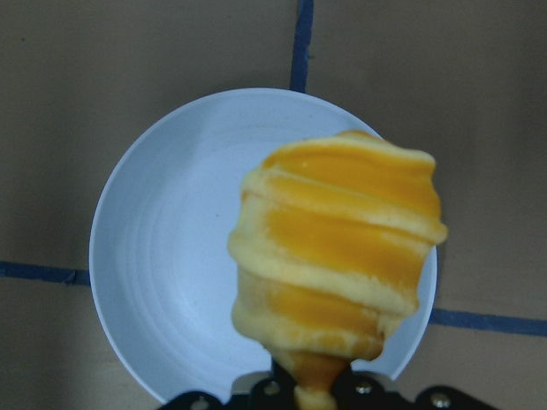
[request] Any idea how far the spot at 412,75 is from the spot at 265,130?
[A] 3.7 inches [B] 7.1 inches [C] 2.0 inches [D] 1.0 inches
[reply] A
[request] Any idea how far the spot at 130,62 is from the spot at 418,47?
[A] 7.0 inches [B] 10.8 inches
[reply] A
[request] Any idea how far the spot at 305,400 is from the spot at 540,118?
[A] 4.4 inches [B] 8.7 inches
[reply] B
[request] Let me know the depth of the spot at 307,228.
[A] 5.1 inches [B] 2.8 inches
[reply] A
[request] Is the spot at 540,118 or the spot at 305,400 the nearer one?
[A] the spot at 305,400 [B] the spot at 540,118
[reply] A
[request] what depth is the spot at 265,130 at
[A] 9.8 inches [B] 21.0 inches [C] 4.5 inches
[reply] A
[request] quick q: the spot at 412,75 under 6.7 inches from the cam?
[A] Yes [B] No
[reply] B
